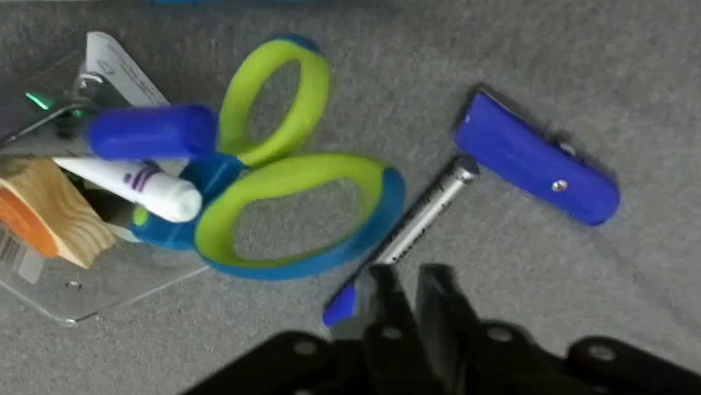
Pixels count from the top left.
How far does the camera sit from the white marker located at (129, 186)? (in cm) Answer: About 21.7 centimeters.
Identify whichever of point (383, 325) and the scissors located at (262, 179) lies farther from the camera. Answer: The scissors located at (262, 179).
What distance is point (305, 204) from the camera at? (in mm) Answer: About 368 millimeters.
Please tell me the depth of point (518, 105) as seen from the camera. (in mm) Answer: About 328 millimeters.
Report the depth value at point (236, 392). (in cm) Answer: About 10.2 centimeters.
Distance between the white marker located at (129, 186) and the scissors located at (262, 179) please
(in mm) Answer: About 57 millimeters.
